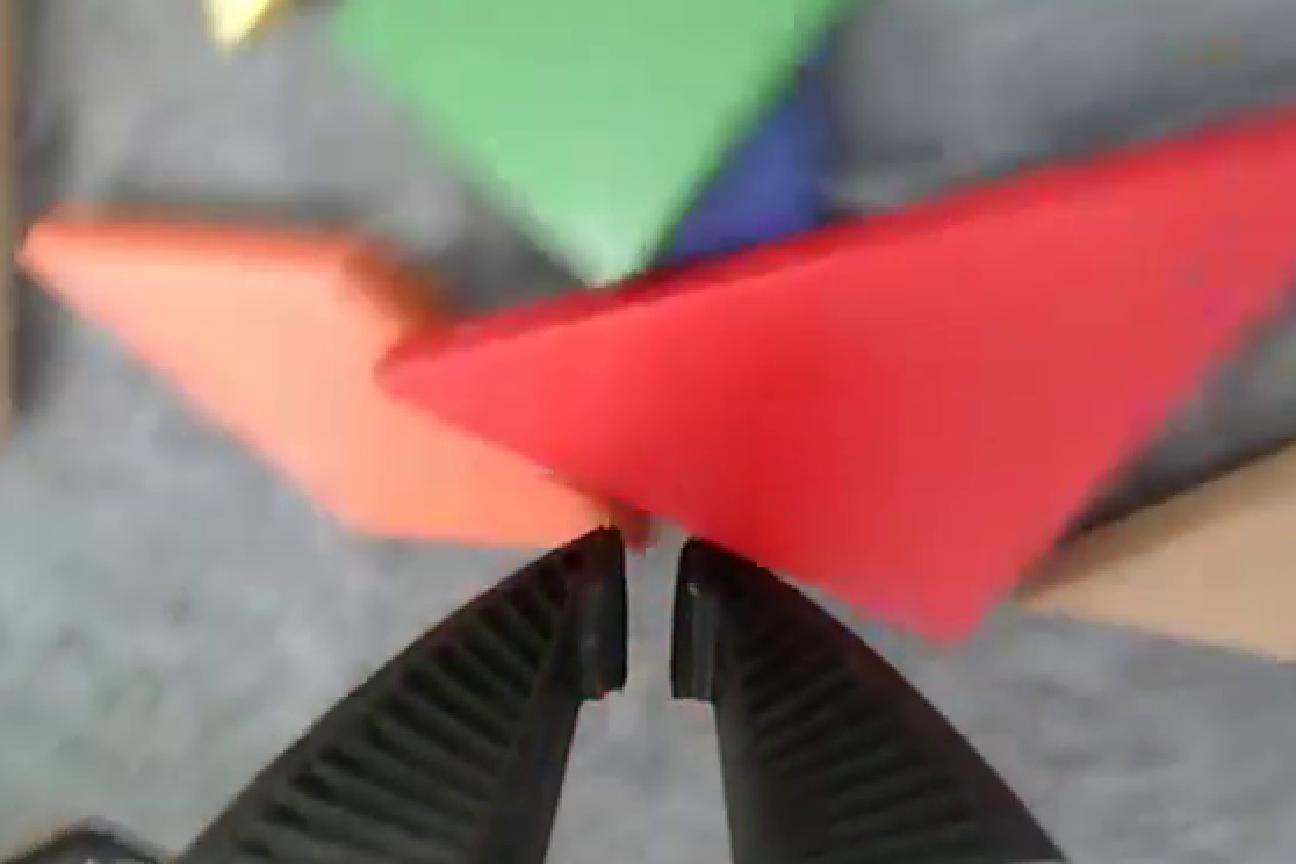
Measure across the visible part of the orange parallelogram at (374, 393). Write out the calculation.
Physical size: about 5.9 cm
Opposite edges: (145, 214), (564, 543)
Size in the image = sqrt((564 - 145)^2 + (543 - 214)^2) = 533 px
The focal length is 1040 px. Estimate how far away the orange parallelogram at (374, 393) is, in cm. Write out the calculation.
Distance from the camera = focal length * physical size / size in the image = 1040 * 5.9 / 533 = 11.5 cm
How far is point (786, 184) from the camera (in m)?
0.102
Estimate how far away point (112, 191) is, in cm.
11.7
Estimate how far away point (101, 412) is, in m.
0.134
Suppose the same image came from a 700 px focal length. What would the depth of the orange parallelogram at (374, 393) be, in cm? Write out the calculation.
Distance from the camera = focal length * physical size / size in the image = 700 * 5.9 / 533 = 7.7 cm
